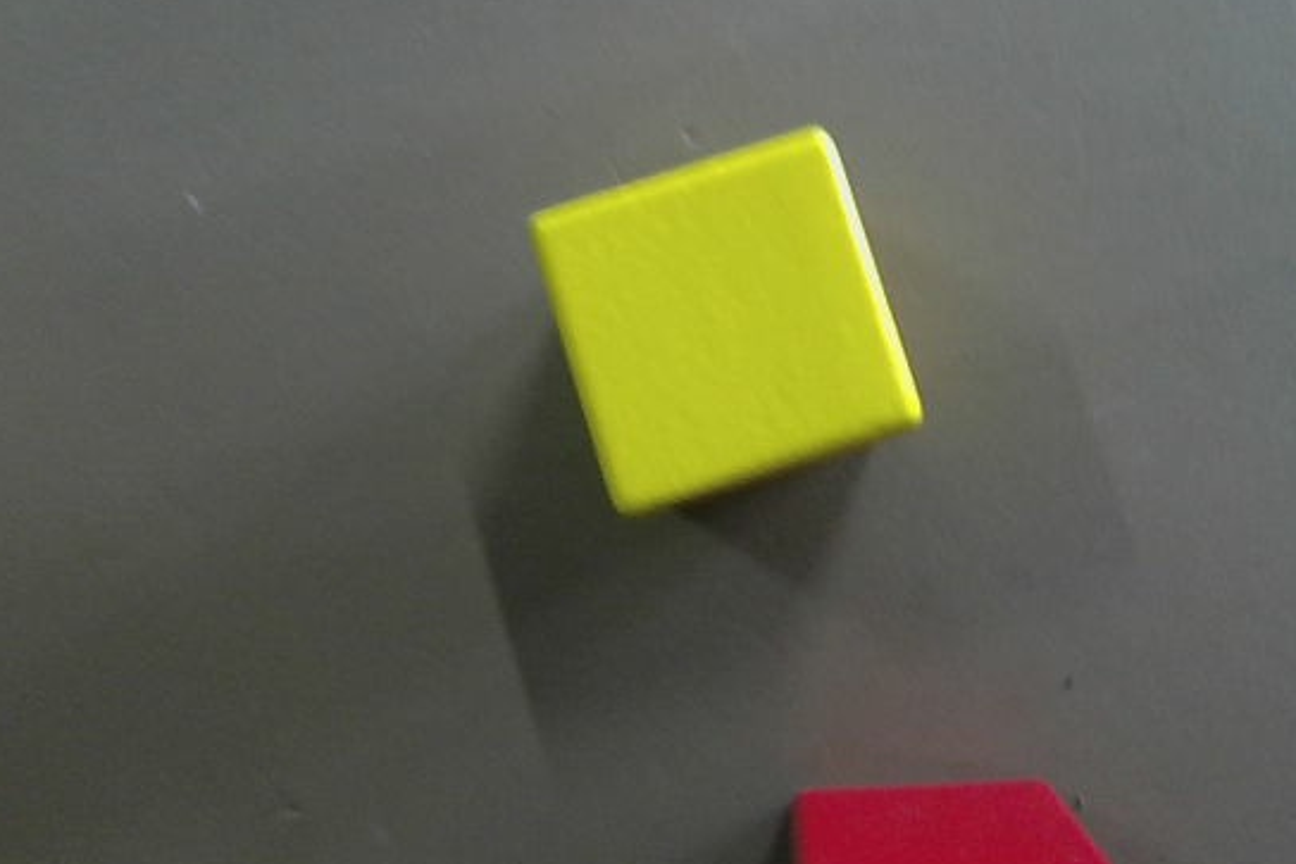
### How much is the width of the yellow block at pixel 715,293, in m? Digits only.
0.048

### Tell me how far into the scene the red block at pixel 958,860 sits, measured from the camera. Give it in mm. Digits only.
172

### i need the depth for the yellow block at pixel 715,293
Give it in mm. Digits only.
169

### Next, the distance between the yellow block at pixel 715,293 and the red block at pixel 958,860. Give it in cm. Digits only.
9.6

